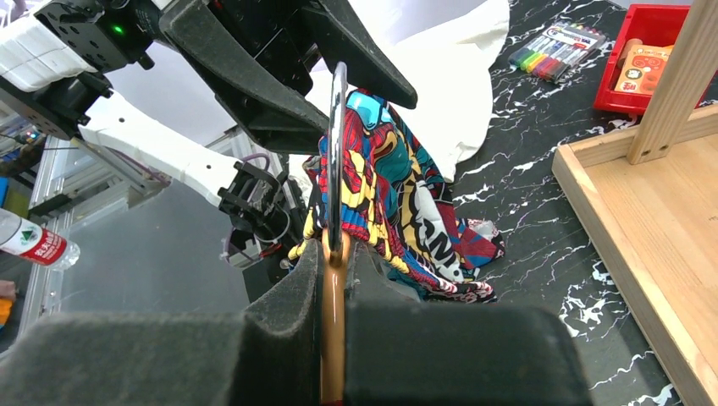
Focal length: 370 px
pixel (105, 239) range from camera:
30.2 inches.
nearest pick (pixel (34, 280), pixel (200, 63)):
Pixel (200, 63).
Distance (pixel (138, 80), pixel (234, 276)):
15.9 inches.
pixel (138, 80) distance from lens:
26.4 inches.
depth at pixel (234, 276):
24.3 inches.
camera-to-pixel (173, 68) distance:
26.8 inches.
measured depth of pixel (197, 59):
6.8 inches.
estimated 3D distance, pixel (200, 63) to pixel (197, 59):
0.1 inches.
